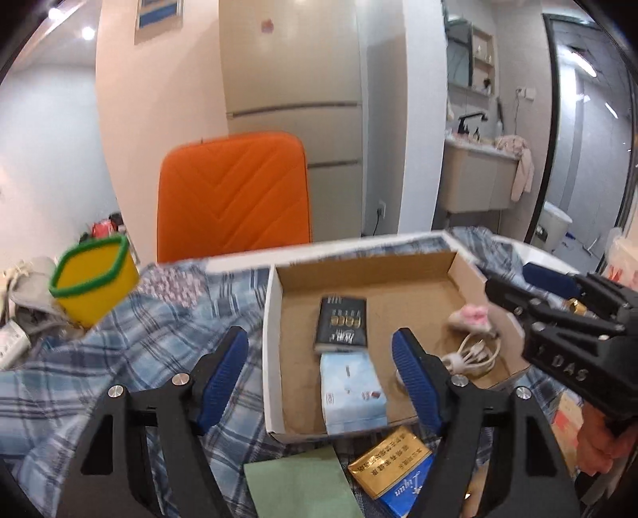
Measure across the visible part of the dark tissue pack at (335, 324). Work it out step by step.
True size ≈ 4.6 cm
Edge pixels: (317, 324), (366, 324)
Size in the image = 366 − 317 = 49 px
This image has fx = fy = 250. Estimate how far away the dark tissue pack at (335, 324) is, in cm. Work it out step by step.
Depth = focal length × true size / size in the image = 250 × 4.6 / 49 = 23.5 cm
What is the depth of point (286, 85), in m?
0.695
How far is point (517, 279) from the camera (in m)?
0.245
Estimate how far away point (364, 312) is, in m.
0.239
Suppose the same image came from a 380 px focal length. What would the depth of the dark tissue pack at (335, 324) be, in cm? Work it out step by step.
Depth = focal length × true size / size in the image = 380 × 4.6 / 49 = 35.7 cm
